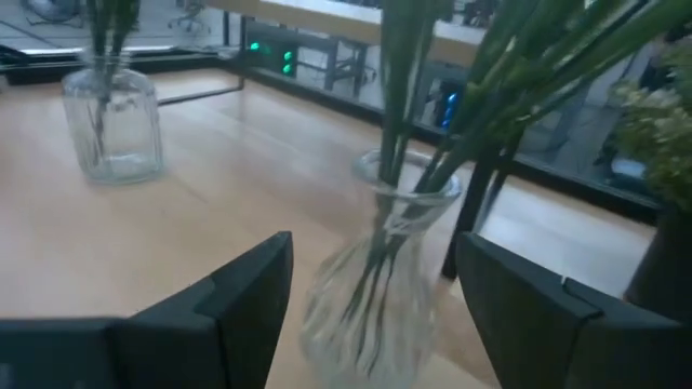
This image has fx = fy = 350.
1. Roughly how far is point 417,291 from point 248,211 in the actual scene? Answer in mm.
approx. 174mm
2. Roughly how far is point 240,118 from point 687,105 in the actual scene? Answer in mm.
approx. 410mm
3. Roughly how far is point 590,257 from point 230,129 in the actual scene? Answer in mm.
approx. 382mm
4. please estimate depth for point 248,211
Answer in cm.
approx. 27.6cm
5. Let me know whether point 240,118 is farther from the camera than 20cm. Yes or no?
yes
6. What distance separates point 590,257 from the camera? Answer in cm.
approx. 28.5cm
